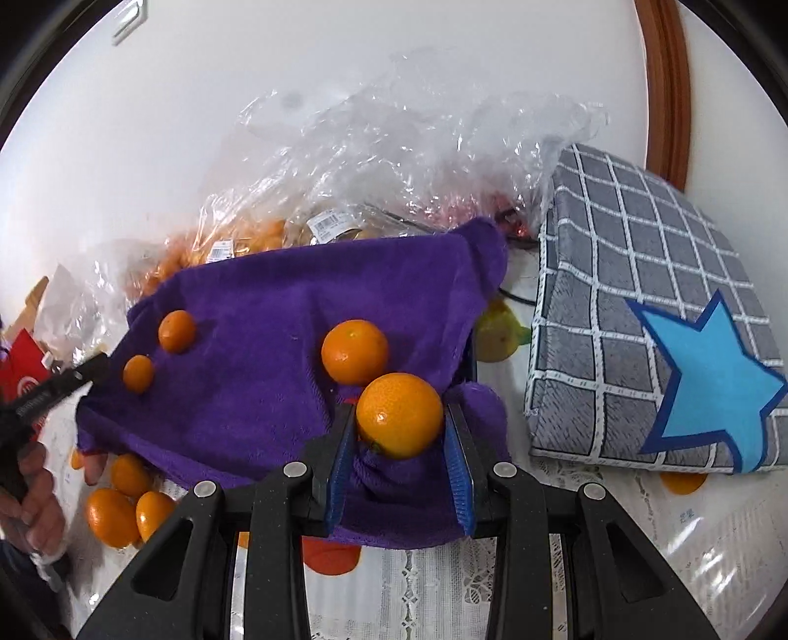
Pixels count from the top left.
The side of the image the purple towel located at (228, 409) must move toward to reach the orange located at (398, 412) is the right.
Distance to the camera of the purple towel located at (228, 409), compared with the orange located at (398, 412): farther.
